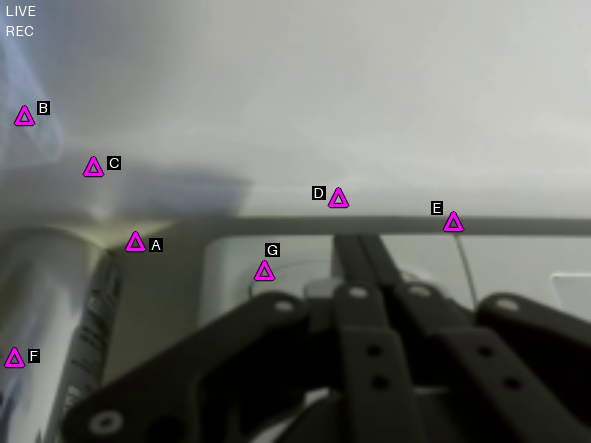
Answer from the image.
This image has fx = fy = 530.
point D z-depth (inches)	8.8
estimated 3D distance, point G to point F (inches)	3.6
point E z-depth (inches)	9.4
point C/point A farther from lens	point A
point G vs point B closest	point B
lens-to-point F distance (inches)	7.0
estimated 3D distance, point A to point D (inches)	3.7
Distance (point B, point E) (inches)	7.0
